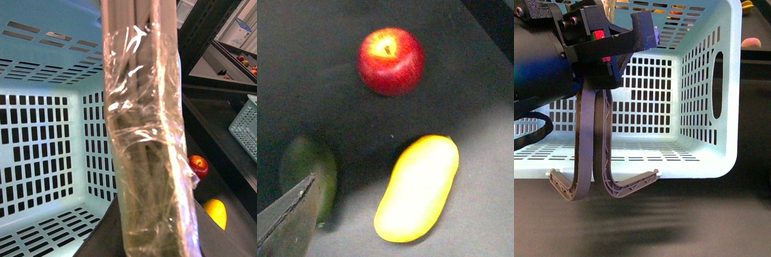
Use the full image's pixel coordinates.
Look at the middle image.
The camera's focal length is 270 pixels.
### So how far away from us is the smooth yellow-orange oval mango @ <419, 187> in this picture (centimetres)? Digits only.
26.1

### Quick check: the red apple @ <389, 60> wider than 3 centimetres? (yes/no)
Yes.

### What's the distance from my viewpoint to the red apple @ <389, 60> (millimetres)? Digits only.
304

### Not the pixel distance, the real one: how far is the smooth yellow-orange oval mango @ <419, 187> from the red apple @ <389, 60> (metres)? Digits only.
0.141

